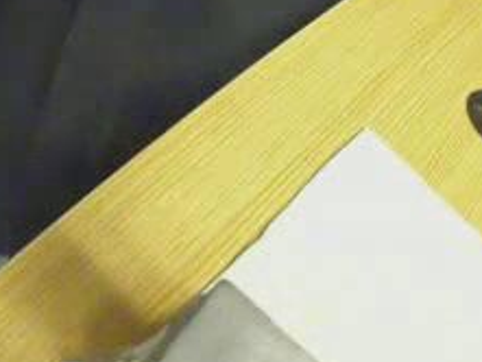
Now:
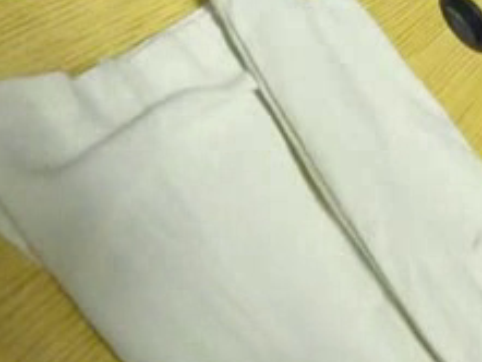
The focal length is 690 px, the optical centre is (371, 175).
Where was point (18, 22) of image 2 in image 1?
[75, 253]
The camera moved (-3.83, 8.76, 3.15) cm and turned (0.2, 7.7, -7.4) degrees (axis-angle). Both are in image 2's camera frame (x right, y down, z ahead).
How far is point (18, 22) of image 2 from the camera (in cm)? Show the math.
Same point in image 1: (75, 253)
Lens distortion: too large to triangulate
Depth ≈ 23.5 cm
